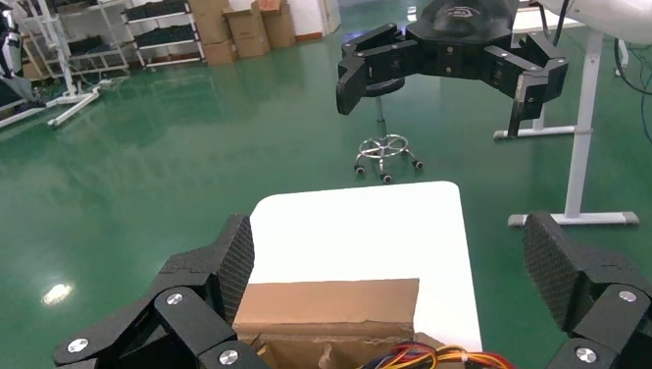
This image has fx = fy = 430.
Input: Determine whether the point at (391,190) is located at a distance greater than 0.5m from the camera.
Output: yes
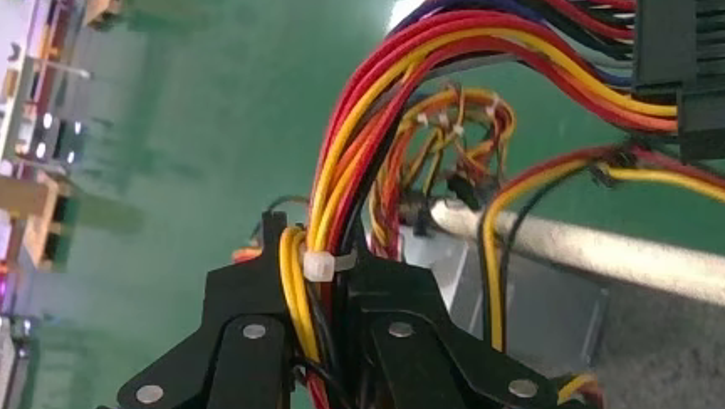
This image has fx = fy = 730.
Input: Determine whether the point at (423,257) is located at a distance greater than 1m from the camera.
Output: no
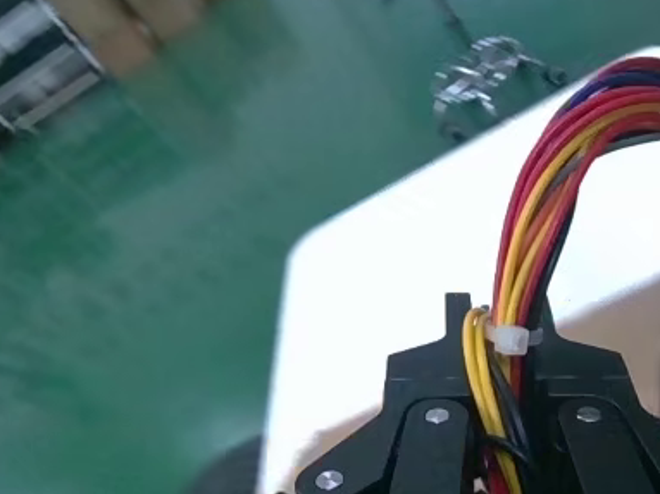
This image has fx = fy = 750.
Input: Determine whether the point at (390,111) is located at a distance greater than 8m from the camera.
Output: no
